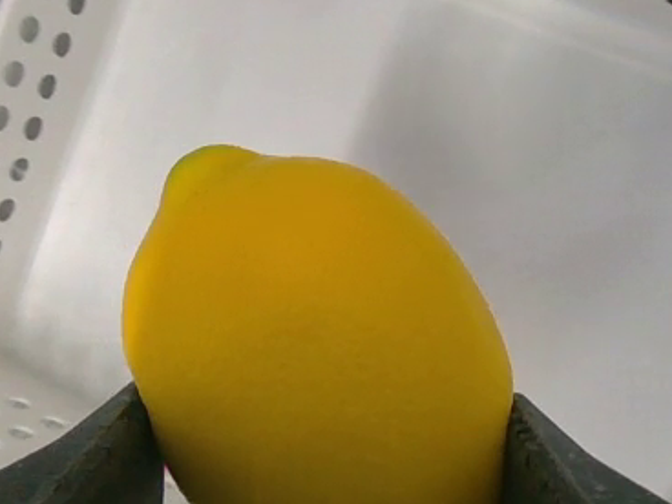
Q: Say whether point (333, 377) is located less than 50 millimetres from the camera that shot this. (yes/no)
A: no
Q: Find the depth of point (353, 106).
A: From where the picture was taken, point (353, 106) is about 264 millimetres away.
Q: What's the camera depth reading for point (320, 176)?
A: Point (320, 176) has a depth from the camera of 128 millimetres.
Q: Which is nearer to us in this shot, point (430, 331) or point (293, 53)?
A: Comparing how far point (430, 331) and point (293, 53) are from the camera, the nearer is point (430, 331).
